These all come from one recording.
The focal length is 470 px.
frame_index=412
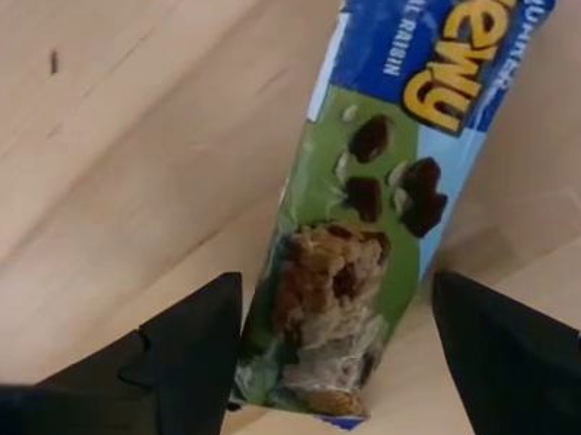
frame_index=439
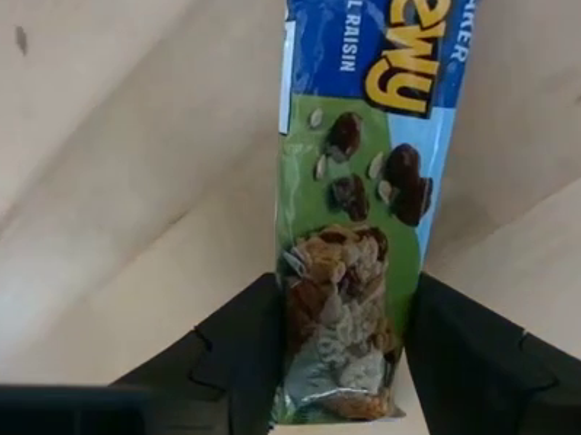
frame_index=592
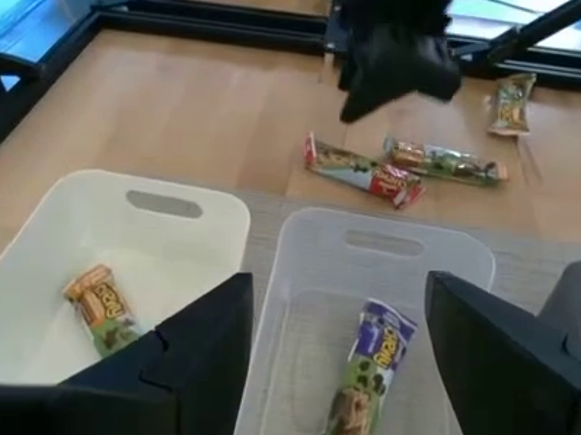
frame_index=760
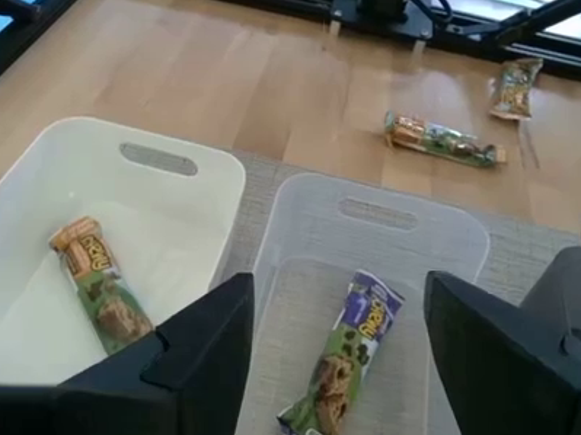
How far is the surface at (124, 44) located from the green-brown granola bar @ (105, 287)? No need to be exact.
33 cm
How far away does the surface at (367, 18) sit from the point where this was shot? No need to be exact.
59 cm
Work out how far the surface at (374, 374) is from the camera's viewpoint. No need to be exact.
32 cm
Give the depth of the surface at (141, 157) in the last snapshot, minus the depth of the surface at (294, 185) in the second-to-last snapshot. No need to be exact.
-12 cm
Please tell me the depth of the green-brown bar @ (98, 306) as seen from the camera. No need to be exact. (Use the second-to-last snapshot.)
32 cm
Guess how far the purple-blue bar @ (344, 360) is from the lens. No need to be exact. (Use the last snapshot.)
30 cm
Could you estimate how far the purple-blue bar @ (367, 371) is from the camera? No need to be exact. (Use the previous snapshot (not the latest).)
31 cm
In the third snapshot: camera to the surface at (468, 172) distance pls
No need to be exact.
47 cm
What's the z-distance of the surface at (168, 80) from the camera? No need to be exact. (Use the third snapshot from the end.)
10 cm
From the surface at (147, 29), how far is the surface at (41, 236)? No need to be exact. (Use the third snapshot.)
43 cm
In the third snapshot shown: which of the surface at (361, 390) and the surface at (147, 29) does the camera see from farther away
The surface at (147, 29)
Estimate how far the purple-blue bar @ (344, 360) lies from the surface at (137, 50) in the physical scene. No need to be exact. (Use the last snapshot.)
40 cm
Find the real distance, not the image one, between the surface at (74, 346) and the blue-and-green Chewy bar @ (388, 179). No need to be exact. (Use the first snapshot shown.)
9 cm
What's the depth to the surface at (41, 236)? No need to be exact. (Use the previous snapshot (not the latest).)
31 cm
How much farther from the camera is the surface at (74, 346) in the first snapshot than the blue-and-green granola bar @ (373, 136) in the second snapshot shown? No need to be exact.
4 cm
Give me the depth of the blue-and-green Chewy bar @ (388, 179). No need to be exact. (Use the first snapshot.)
8 cm
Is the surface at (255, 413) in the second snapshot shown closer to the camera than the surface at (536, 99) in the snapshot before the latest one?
Yes
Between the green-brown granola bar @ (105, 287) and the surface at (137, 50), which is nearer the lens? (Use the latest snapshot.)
The green-brown granola bar @ (105, 287)
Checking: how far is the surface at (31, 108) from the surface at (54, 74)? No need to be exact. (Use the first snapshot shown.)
1 cm
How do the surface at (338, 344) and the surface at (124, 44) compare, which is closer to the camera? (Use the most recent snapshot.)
The surface at (338, 344)
